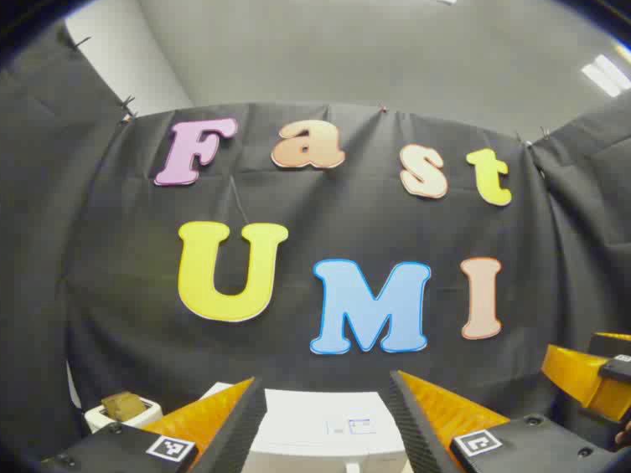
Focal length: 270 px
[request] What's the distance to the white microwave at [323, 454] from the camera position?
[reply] 31.0 centimeters
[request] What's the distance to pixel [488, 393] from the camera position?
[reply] 64.3 centimeters
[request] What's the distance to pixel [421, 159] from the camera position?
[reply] 95.3 centimeters
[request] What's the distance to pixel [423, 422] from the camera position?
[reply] 7.9 centimeters
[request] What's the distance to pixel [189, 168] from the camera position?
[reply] 87.3 centimeters
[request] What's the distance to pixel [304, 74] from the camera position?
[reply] 194.0 centimeters
